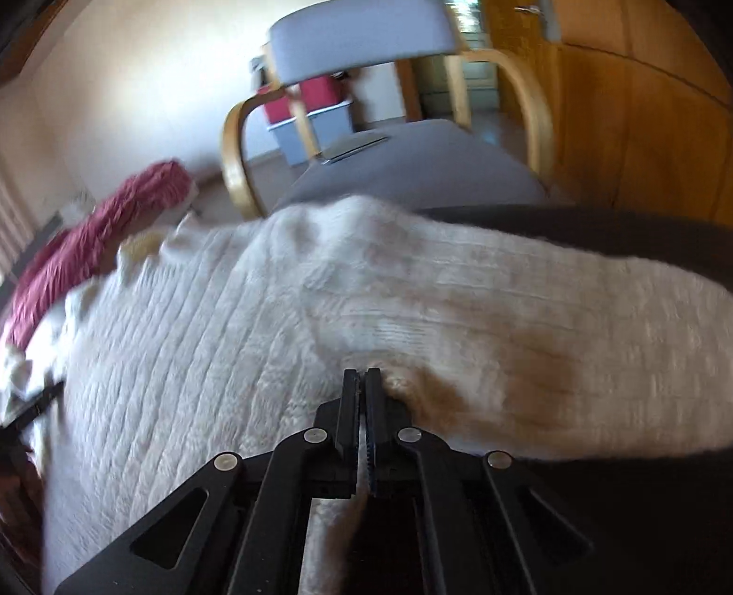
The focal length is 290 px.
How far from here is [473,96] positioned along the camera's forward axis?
6.935ft

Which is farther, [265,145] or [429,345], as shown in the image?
[265,145]

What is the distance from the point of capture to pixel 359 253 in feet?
0.541

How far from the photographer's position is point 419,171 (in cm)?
41.7

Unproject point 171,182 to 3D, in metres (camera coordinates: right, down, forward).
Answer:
(-1.224, -0.738, 1.420)

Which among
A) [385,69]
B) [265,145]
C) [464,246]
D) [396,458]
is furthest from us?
[265,145]

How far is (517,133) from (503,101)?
0.471 meters

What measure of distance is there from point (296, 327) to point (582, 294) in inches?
6.26

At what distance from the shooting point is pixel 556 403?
0.100 metres

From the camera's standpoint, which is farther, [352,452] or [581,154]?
[581,154]

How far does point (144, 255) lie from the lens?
0.255 metres

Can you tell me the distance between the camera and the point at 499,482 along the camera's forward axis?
0.181ft

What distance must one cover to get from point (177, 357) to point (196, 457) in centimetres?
7.0

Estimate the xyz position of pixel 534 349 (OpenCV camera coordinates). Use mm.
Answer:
(79, 24, 117)

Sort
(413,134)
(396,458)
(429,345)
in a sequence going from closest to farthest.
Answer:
(396,458) → (429,345) → (413,134)

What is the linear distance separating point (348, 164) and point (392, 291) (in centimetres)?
43.3

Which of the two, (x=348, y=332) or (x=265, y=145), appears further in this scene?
(x=265, y=145)

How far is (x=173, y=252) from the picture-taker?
0.228 metres

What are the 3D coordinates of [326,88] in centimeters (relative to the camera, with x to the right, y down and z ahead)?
(-23.8, -127.9, 141.7)

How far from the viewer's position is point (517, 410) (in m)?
0.102

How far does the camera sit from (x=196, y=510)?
0.047m

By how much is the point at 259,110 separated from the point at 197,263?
225.7 centimetres

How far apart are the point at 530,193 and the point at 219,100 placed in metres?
2.410
